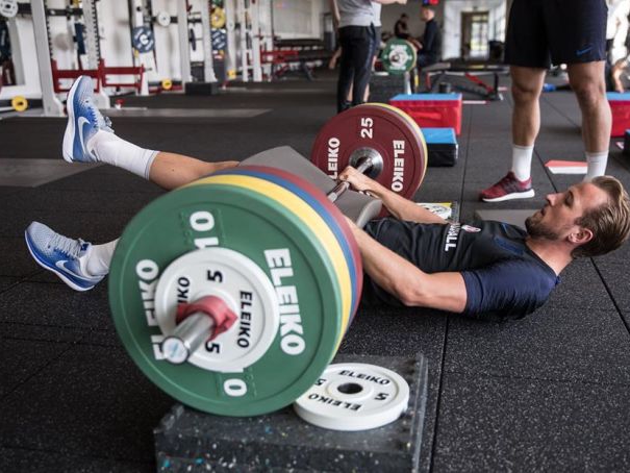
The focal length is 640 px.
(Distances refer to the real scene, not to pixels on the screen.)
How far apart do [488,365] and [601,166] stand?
121 centimetres

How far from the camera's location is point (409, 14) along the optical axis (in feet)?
62.6

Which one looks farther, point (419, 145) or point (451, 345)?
point (419, 145)

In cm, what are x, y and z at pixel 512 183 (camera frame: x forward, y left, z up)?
(250, -77, 21)

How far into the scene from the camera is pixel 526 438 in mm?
1014

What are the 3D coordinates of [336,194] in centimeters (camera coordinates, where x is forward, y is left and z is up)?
(145, -5, 10)

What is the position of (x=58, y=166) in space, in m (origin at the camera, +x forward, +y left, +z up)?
(3.43, 1.38, 0.38)

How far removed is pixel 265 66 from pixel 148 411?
10.8 m

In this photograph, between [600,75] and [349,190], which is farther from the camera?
[600,75]

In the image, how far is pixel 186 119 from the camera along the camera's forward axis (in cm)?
552

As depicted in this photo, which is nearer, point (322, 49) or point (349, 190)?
point (349, 190)

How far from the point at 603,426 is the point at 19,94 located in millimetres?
6697

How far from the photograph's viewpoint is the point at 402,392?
37.2 inches

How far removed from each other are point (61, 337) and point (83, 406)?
1.03 ft

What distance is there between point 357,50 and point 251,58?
783 cm

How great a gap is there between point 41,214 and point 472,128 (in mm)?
3269

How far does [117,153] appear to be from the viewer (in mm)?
1571

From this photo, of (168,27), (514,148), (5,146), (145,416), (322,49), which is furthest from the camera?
(322,49)

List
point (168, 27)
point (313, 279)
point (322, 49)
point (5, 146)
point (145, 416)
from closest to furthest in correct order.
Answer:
point (313, 279) < point (145, 416) < point (5, 146) < point (168, 27) < point (322, 49)

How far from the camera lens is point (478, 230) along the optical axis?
1.46 metres

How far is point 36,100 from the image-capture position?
6575 millimetres

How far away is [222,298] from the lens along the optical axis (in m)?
0.82

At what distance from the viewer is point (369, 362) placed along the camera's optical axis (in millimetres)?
1079
